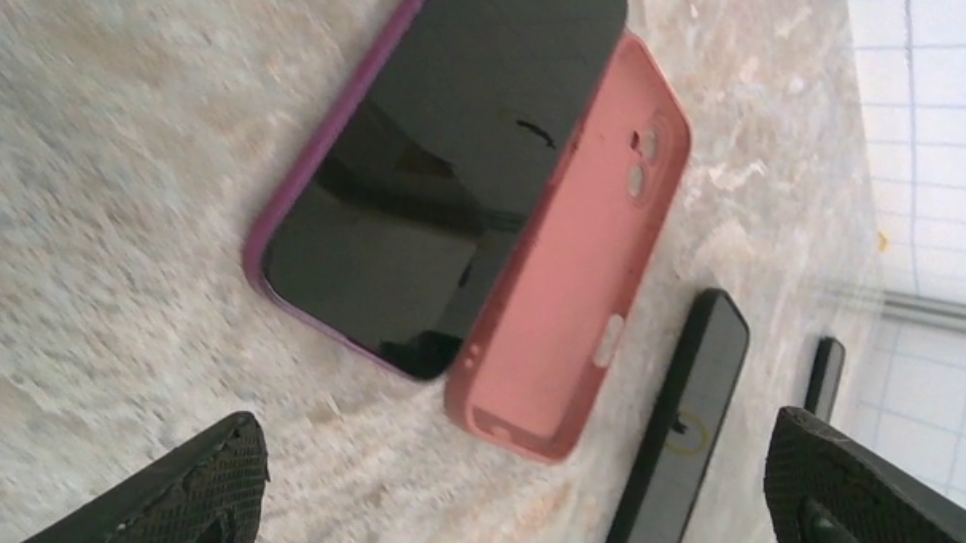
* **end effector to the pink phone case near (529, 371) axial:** 9.9 centimeters
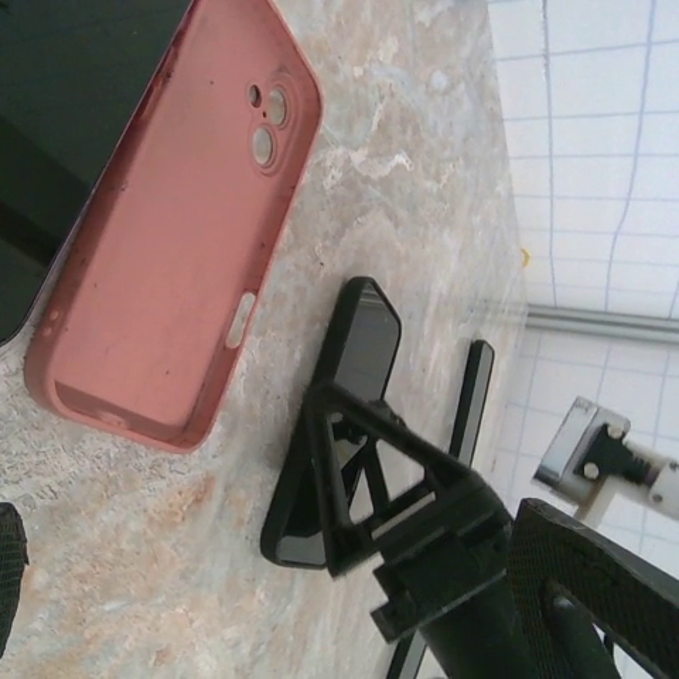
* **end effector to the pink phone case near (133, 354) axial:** 7.6 centimeters
